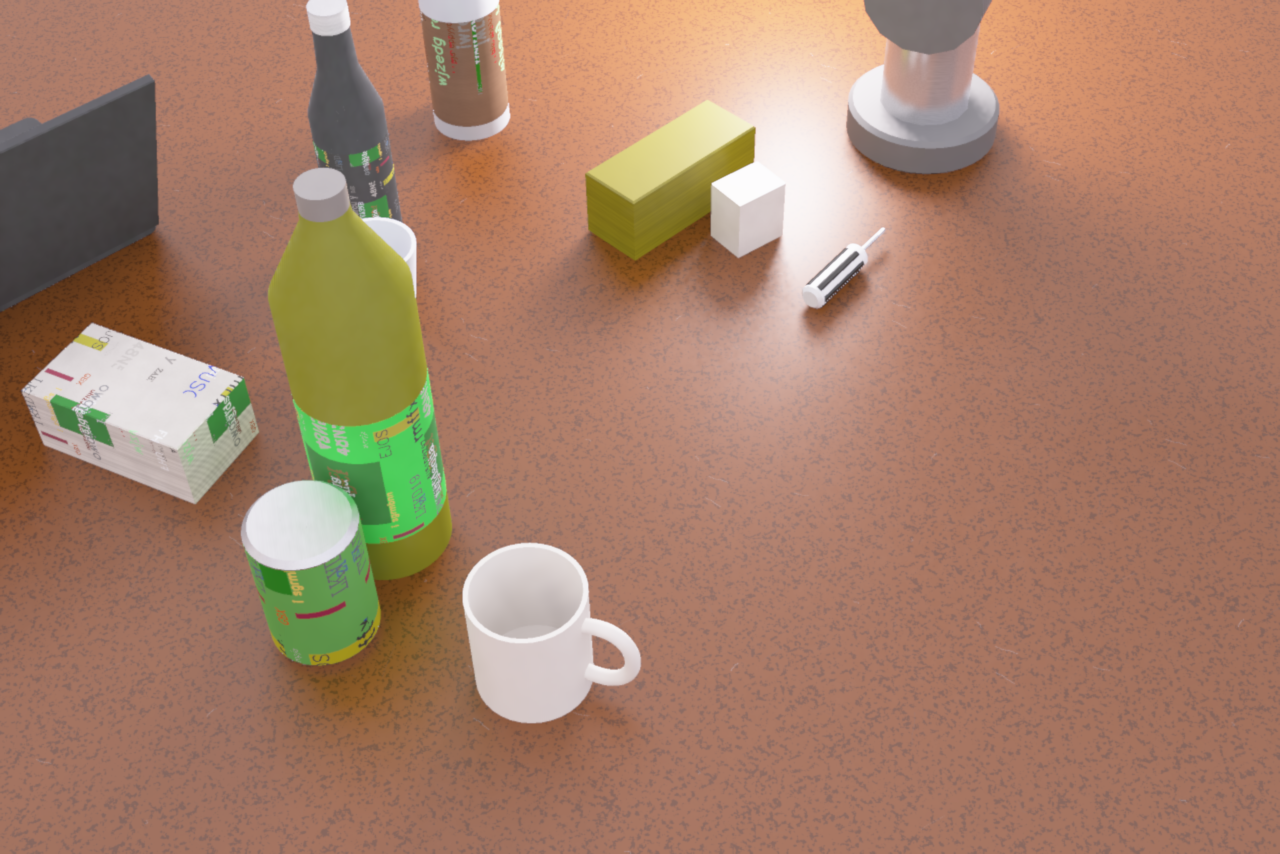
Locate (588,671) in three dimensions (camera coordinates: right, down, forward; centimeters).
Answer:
(-3.3, 15.7, 102.8)

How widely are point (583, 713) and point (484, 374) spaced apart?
1.068 ft

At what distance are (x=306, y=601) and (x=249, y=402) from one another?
234 millimetres

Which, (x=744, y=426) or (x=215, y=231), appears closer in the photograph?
(x=744, y=426)

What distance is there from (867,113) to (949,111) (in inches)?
2.83

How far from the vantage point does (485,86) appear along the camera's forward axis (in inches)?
56.30

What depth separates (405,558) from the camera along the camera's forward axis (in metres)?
1.104

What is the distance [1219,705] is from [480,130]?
2.654 feet

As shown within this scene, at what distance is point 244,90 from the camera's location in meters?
1.527

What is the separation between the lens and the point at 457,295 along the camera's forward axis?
131.9cm

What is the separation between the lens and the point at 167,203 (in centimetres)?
141.0

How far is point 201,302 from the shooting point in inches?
51.93

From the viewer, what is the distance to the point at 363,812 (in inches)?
38.97

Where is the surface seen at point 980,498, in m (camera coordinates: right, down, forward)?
(0.246, 0.052, 1.157)

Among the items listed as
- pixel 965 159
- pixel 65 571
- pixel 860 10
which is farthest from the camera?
pixel 860 10

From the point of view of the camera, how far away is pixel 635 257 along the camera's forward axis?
4.399 ft

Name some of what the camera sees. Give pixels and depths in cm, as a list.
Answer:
- box [142,412]: 114.9 cm
- mug [530,609]: 106.8 cm

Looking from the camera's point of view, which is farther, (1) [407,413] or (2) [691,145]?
(2) [691,145]
